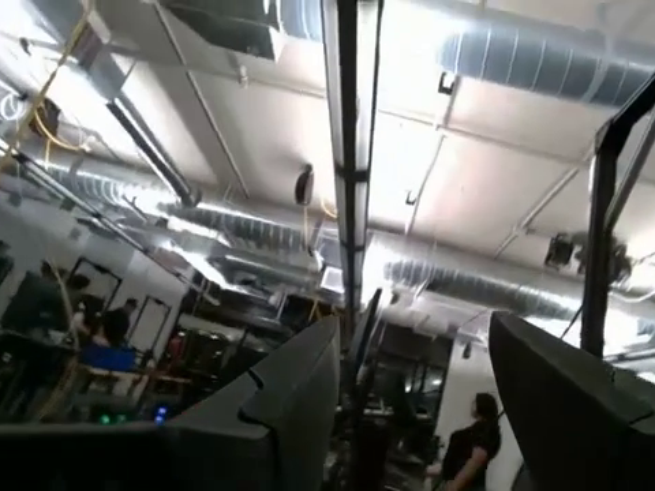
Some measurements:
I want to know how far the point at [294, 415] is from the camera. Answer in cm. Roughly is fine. 7
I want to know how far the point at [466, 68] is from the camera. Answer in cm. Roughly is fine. 204
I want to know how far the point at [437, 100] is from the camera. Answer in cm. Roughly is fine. 299
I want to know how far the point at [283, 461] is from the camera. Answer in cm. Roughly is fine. 7
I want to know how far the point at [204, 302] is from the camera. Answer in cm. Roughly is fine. 628
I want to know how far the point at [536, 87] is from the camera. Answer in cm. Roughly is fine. 199
